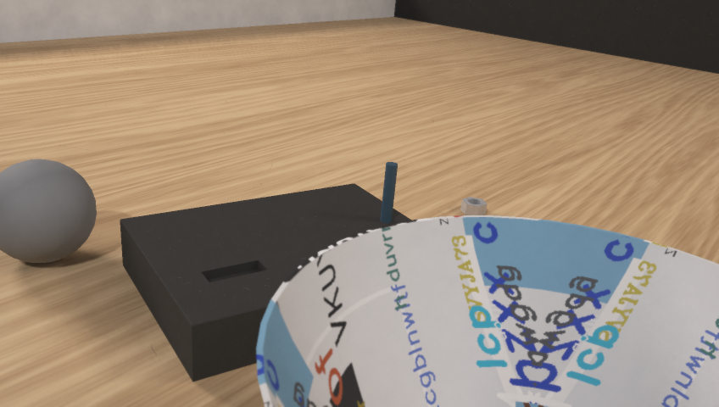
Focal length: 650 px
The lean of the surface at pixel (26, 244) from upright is 14°.
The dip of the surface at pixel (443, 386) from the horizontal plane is 54°.
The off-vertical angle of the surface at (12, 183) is 53°.
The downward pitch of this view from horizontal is 23°.
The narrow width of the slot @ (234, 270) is 1 centimetre.
